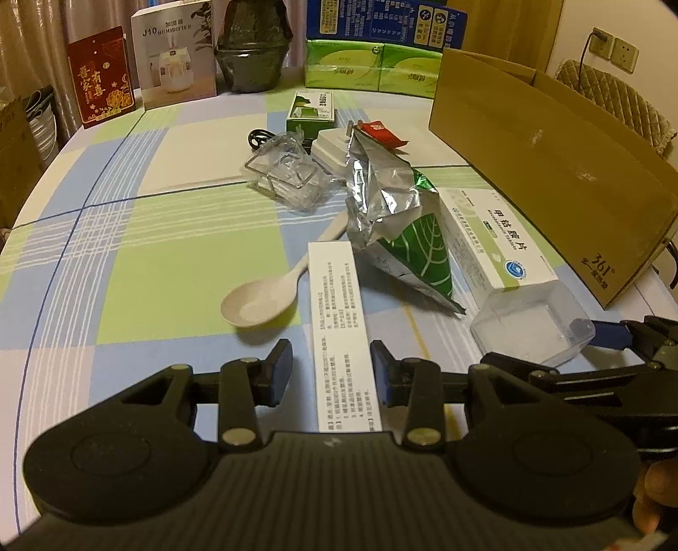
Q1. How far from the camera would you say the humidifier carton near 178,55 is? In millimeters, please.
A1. 375 millimeters

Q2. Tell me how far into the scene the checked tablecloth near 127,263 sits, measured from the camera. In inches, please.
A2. 8.6 inches

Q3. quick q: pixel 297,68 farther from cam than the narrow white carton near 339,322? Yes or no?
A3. Yes

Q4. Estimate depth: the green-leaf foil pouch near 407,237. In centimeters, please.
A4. 19.4 centimeters

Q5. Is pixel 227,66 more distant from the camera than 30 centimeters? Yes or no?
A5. Yes

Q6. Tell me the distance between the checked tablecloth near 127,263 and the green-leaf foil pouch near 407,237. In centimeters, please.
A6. 21.4 centimeters

